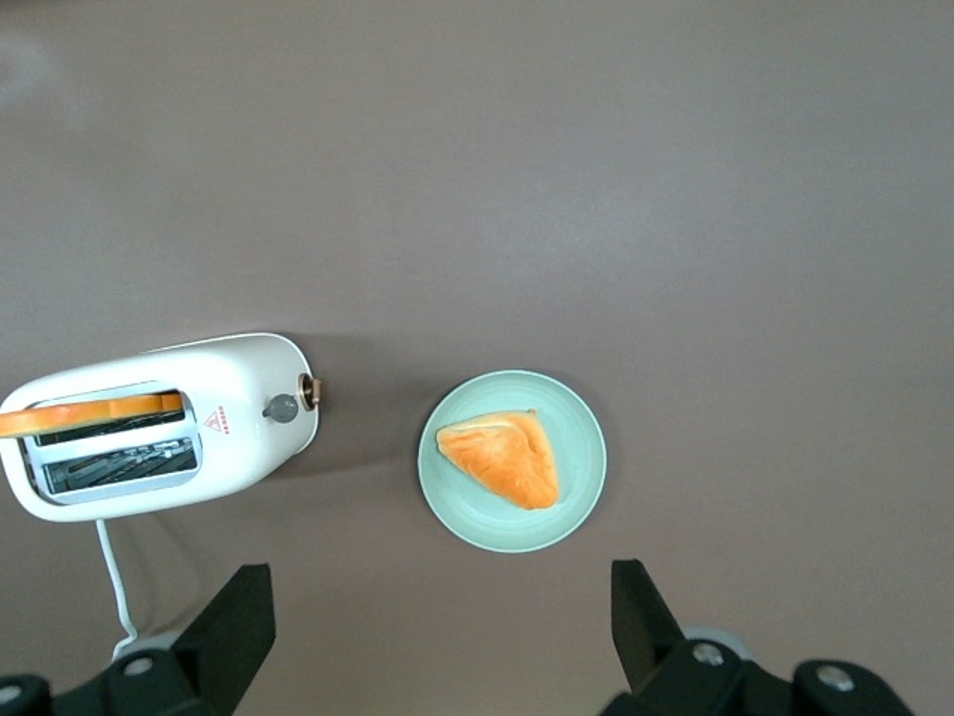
the pale green plate located at (482, 518) distance from the toaster located at (243, 416): 29 cm.
width across the pale green plate: 20 cm.
the pale green plate camera range: 63 cm.
